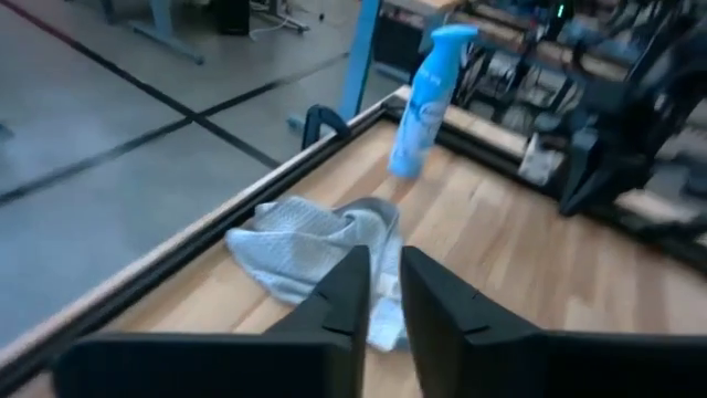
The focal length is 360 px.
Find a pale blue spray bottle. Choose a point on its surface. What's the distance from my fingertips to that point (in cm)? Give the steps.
Where the fingertips would meet: at (389, 264), depth ≈ 11.0 cm
Pale blue spray bottle: at (435, 76), depth ≈ 49.0 cm
Forward = object depth - fingertip depth = 49.0 - 11.0 = 38.0 cm
Right of the fingertips ≈ 10.0 cm
Down from the fingertips ≈ -19.1 cm
Straight-line distance = √(forward² + right² + down²) = √(38.0² + 10.0² + (-19.1)²) = 43.7 cm
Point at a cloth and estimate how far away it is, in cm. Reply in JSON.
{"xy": [301, 237], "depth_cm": 41.3}
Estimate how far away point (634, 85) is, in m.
0.339
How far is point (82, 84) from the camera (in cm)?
212.8
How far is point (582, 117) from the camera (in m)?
0.389
